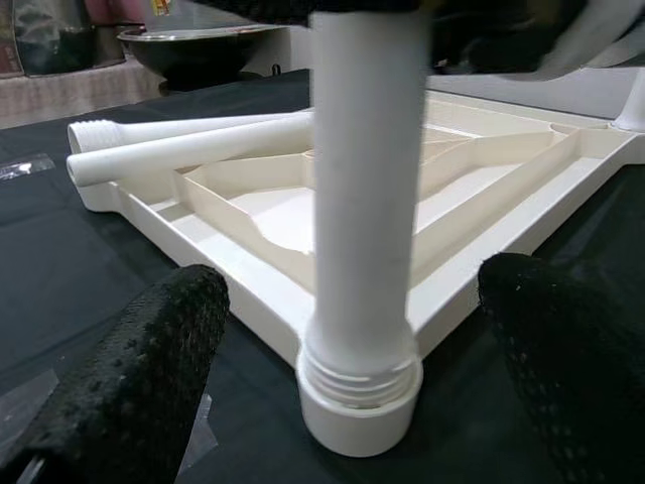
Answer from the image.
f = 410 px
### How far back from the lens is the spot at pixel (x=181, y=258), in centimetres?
Close to 25 cm.

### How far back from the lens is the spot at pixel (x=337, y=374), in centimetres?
Close to 14 cm.

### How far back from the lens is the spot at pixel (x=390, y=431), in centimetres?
Close to 15 cm.

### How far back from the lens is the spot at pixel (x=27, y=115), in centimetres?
Close to 85 cm.

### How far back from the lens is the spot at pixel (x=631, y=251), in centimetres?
Close to 27 cm.

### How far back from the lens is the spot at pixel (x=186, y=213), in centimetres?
Close to 33 cm.

